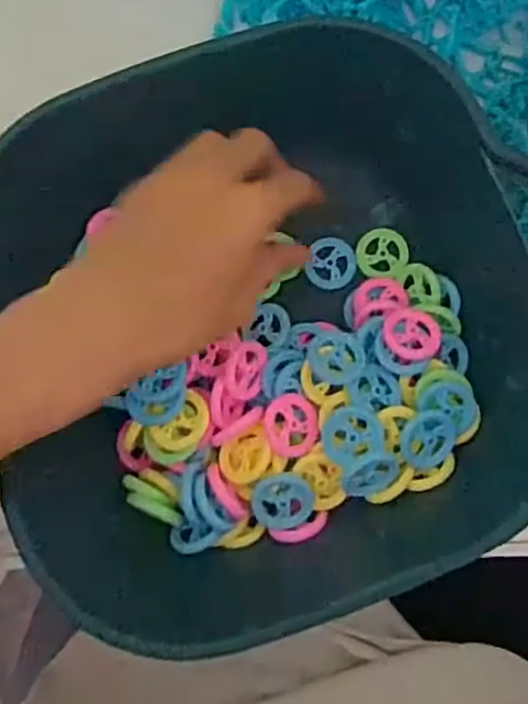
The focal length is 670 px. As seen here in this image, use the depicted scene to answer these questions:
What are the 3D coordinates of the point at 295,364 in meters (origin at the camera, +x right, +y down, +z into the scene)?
(0.017, 0.004, 0.350)

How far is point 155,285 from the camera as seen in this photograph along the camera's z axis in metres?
0.266

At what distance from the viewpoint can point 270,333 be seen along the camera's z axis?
0.368m

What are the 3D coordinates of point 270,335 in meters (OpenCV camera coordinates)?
(0.004, -0.011, 0.367)

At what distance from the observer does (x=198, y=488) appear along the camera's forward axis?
336 millimetres

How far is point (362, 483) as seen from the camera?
33.6cm

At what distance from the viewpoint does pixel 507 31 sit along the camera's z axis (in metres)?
0.377

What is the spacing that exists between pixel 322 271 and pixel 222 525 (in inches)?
5.58

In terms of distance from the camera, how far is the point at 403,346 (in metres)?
0.344

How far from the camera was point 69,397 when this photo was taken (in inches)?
10.37

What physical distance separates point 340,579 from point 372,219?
19.3 centimetres

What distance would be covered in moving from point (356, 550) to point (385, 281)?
0.465 ft

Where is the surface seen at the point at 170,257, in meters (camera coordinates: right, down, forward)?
(-0.037, -0.039, 0.267)

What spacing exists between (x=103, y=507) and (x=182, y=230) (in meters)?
0.141

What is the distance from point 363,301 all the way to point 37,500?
0.186m

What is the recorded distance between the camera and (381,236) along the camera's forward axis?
1.232 feet

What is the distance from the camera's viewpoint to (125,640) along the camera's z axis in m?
0.285

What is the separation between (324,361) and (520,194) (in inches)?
4.89
